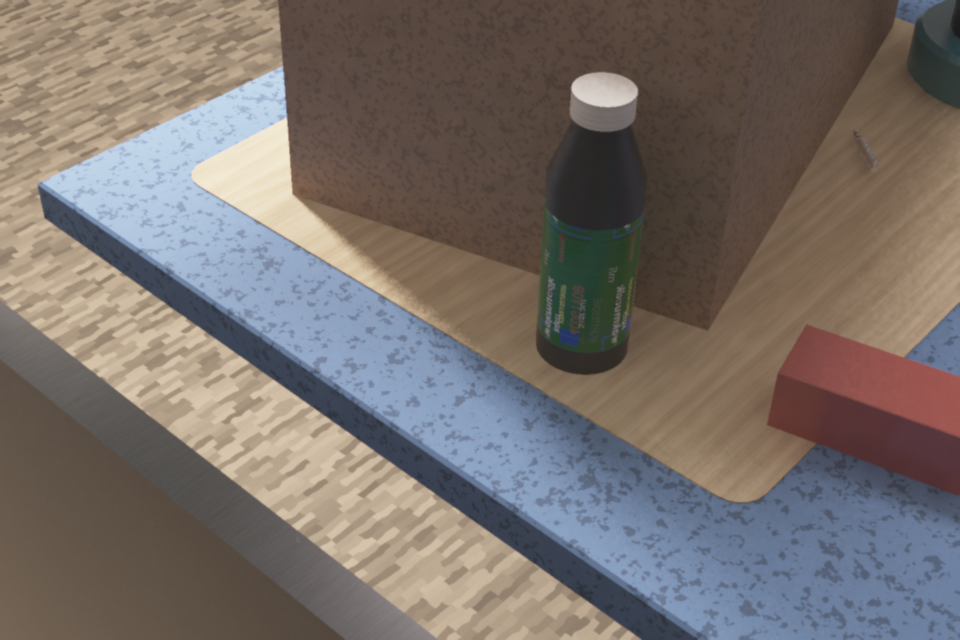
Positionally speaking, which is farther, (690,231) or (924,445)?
(690,231)

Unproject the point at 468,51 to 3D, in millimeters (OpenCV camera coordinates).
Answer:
(-6, -136, 736)

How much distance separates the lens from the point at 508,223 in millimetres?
791

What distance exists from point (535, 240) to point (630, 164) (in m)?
0.127

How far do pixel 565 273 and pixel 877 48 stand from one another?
0.409 m

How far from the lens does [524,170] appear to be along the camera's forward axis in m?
0.764

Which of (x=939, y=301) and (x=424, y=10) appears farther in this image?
(x=939, y=301)

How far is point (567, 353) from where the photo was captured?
733mm

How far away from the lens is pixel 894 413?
0.672 metres

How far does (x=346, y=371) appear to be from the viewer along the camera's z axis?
0.740 m

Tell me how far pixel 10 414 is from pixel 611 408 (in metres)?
0.292

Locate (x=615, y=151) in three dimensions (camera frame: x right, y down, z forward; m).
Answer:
(0.062, -0.077, 0.664)

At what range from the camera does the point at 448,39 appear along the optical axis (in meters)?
0.738

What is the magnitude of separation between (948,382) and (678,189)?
0.524 ft

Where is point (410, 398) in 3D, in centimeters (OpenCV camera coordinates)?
(-3.5, 3.9, 72.5)

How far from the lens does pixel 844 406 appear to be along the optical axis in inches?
26.91

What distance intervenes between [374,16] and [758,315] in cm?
25.8

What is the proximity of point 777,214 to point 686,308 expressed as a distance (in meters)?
0.118

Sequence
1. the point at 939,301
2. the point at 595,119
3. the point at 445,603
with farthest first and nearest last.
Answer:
the point at 445,603 > the point at 939,301 > the point at 595,119

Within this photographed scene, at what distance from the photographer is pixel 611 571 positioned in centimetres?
64.3

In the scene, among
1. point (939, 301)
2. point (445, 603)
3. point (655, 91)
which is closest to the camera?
point (655, 91)

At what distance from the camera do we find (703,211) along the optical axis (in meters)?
0.726

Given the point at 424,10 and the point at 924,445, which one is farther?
the point at 424,10
